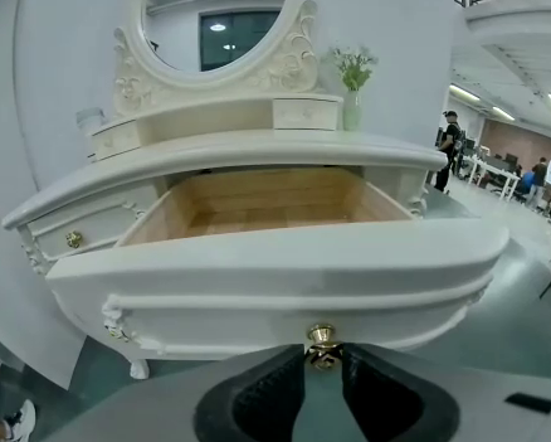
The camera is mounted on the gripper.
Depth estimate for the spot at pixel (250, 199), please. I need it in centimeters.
I'd estimate 36.2 cm.

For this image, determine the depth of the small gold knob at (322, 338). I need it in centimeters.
Estimated at 9.1 cm.

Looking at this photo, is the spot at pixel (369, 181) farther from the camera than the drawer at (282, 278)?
Yes

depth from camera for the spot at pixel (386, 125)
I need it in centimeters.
Depth: 61.8 cm.

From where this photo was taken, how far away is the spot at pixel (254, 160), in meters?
I'd estimate 0.250 m.

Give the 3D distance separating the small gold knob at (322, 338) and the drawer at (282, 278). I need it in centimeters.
My estimate is 4.2 cm.

